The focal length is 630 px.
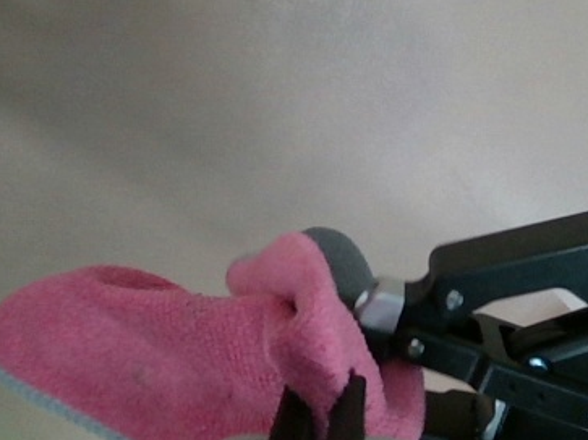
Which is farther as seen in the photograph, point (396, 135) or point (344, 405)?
point (396, 135)

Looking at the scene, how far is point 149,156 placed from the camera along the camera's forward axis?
438 millimetres

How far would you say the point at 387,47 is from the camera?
46.1cm

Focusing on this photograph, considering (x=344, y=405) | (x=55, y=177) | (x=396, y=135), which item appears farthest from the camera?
(x=396, y=135)

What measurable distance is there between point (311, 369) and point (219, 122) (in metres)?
0.323

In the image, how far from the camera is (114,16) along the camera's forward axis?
0.378 meters

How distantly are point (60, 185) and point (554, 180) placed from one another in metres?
0.470

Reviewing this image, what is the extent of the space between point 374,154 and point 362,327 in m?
0.337

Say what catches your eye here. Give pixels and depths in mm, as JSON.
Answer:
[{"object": "pink cloth", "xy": [133, 353], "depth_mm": 181}]

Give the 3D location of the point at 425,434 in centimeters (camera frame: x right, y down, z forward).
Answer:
(3.8, 6.2, 18.0)

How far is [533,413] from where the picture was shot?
0.579 feet

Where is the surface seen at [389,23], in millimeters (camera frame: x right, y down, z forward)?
(70, -144, 450)

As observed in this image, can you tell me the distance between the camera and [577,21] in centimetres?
51.9

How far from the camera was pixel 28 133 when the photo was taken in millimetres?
398

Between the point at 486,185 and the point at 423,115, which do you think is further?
the point at 486,185

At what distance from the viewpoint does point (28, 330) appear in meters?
0.184

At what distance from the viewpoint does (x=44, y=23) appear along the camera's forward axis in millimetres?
365

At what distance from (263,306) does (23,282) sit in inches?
13.17
